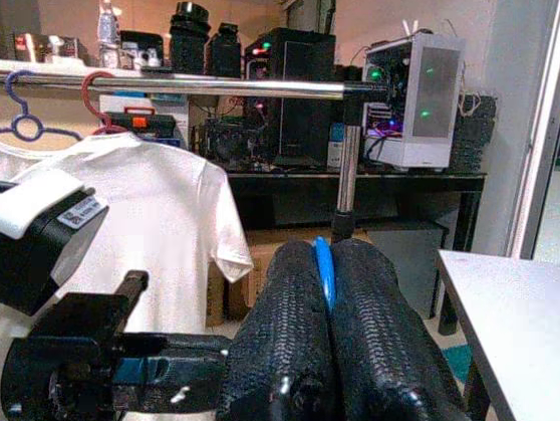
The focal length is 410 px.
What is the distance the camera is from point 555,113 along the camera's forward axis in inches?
57.15

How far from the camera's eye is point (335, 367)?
0.209 ft

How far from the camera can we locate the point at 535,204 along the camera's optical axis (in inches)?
59.64

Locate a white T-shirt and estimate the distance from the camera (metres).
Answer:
(158, 220), 0.703 metres

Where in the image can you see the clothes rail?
(168,83)

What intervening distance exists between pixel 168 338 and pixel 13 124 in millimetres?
656

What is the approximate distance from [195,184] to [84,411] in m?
0.580

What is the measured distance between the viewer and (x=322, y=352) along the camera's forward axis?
2.41 inches

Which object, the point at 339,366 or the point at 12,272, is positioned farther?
the point at 12,272

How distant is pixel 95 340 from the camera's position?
161mm

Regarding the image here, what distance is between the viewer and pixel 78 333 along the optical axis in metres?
0.164

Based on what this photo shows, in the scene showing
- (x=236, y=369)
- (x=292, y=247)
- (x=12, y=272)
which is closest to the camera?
(x=236, y=369)

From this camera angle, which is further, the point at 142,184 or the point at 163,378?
the point at 142,184

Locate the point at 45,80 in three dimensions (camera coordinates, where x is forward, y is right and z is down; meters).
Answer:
(0.636, -0.365, -0.202)

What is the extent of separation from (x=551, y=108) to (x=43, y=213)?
68.34 inches

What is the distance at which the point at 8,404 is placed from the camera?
0.155 meters

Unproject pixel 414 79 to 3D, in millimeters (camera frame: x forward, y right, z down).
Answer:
(1245, 417, -404)

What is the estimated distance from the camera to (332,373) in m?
0.061

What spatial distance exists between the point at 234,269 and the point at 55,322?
1.909 ft
